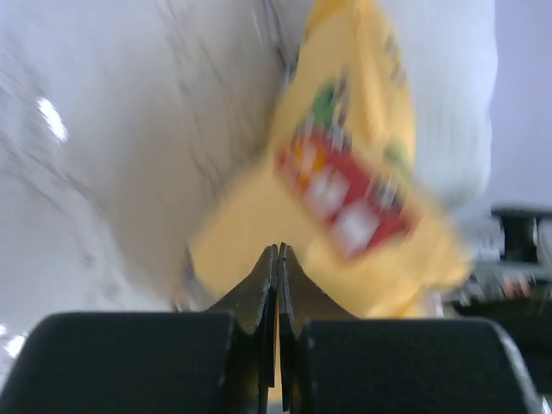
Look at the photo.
Tell me the distance from the viewpoint to pixel (441, 64). Report lengths in mm. Leave out the unit. 474
What's the distance from my viewpoint to pixel (190, 191), in mm? Leave out the unit. 329
What is the distance between the camera and pixel (155, 54), in mm? Leave out the unit. 290
How far away does pixel (441, 197) sit from the point where this was shot, in mm? Leave out the unit. 583
Which is farther away in this picture, pixel (248, 117) or pixel (131, 274)? pixel (248, 117)
What is the depth value of pixel (421, 36), in mm? Leave out the unit. 450
Tell me the distance between pixel (441, 197) and pixel (421, 36). Report lengths in mm. Leave out the unit. 266
